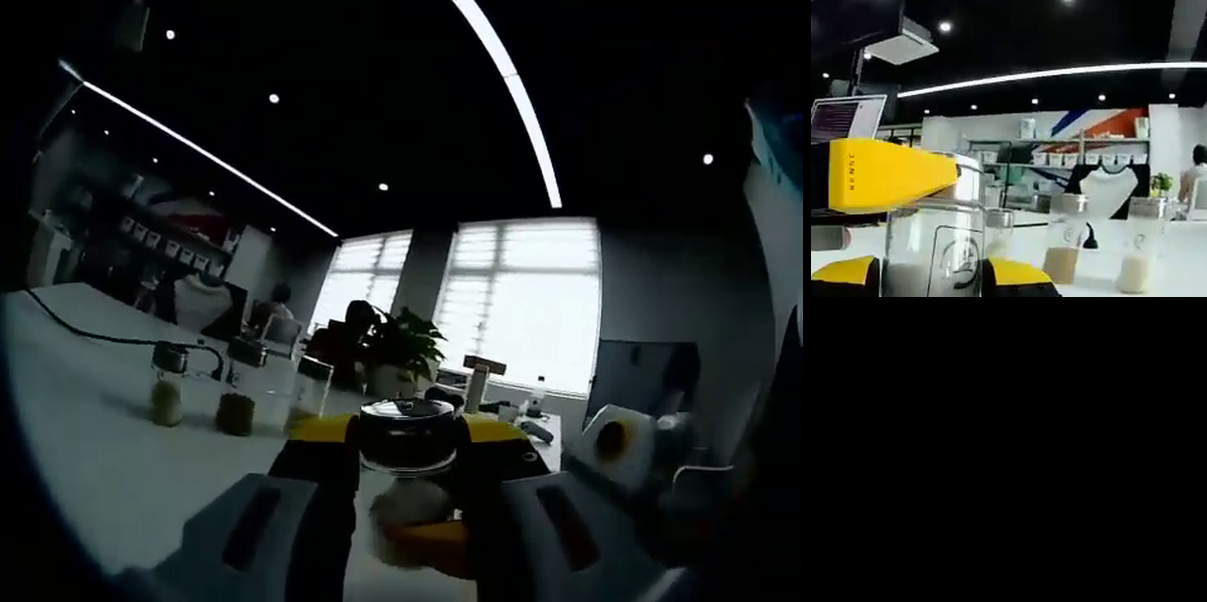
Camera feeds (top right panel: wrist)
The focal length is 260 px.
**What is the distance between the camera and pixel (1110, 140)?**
~4.87 m

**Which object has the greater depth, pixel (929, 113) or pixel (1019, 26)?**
pixel (929, 113)

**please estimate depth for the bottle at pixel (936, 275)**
~0.09 m

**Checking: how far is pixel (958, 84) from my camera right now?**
~4.51 m

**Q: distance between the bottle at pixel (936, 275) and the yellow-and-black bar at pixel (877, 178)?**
~0.04 m

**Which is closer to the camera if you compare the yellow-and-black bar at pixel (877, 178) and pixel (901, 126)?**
the yellow-and-black bar at pixel (877, 178)

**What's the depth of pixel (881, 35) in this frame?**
~0.59 m

